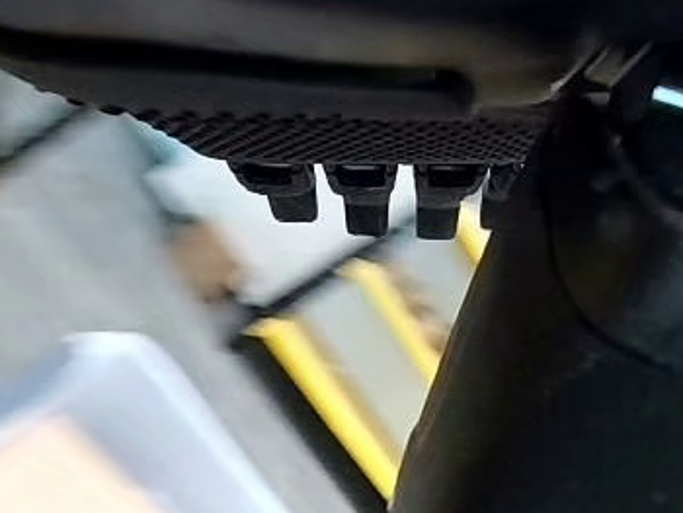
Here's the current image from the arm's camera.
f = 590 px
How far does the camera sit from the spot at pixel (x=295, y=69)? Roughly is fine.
0.06 m
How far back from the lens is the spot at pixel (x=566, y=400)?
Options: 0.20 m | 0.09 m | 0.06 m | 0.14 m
0.06 m
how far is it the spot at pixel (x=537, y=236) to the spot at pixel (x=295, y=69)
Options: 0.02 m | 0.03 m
0.03 m
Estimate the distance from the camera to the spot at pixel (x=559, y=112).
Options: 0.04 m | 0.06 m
0.06 m
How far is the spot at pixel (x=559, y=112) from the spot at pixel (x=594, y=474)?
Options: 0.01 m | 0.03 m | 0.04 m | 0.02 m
0.04 m
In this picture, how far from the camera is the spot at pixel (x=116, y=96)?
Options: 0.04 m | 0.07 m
0.07 m
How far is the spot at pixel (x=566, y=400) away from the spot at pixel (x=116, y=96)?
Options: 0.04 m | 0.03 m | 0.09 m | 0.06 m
0.06 m
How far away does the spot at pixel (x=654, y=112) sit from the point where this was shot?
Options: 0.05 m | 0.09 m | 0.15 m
0.05 m
